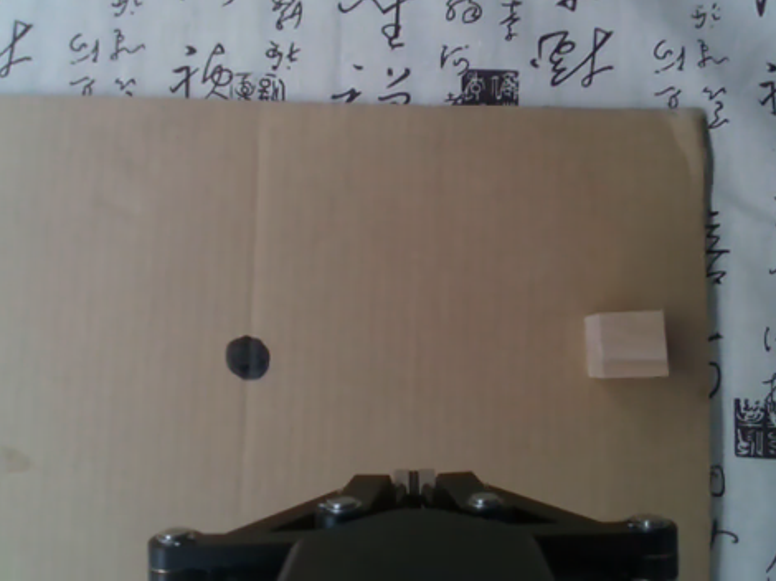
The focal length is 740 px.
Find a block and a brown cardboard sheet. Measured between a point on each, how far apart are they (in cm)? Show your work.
Block: pixel (623, 334), depth ≈ 31.7 cm
Brown cardboard sheet: pixel (410, 241), depth ≈ 32.7 cm
Gap in the image plane ≈ 9.9 cm
Depth gap = 32.7 - 31.7 = 1.0 cm
Straight-line distance = √(gap in the image plane² + depth gap²) = √(9.9² + 1.0²) = 10.0 cm
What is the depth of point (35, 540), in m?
0.308
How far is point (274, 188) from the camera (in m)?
0.324
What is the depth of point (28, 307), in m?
0.315
